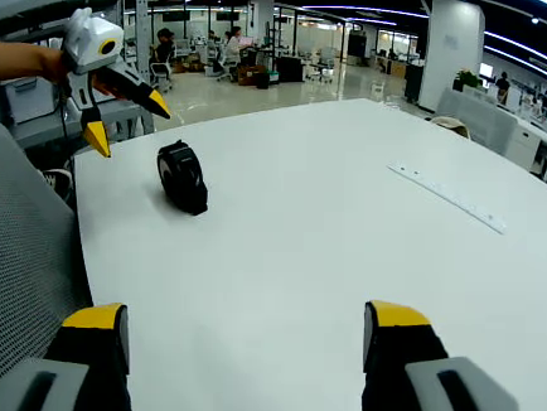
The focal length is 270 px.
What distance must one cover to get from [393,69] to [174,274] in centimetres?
669.7

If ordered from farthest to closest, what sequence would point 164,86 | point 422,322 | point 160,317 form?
point 164,86, point 160,317, point 422,322

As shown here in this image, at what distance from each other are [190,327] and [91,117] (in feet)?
0.938

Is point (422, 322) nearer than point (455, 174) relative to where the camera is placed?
Yes

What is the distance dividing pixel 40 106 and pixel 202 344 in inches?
51.25

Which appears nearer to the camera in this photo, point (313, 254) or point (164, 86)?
point (313, 254)

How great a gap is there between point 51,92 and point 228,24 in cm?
567.3

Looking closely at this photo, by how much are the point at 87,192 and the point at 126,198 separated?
9.0cm

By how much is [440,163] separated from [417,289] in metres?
0.454

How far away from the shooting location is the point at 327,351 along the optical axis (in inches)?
8.76

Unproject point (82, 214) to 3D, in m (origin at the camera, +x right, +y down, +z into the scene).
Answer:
(-0.296, 0.022, 0.339)

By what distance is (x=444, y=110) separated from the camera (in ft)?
3.511

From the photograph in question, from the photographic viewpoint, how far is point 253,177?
0.470 m

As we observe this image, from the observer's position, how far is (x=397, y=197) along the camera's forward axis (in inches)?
17.60

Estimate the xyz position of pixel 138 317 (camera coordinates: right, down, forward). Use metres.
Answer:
(-0.133, 0.117, 0.228)

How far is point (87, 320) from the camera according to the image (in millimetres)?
82

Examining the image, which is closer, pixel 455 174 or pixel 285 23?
pixel 455 174

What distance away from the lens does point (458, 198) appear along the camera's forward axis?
1.493 ft

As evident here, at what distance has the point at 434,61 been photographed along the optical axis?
3834 millimetres

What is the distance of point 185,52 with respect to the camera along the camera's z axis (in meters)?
5.137

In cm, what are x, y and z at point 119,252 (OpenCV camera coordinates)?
(-19.3, 6.4, 29.3)

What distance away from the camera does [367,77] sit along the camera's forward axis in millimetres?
5175

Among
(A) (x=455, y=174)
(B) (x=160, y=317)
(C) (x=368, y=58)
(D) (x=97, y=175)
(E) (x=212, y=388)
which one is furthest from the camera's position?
(C) (x=368, y=58)
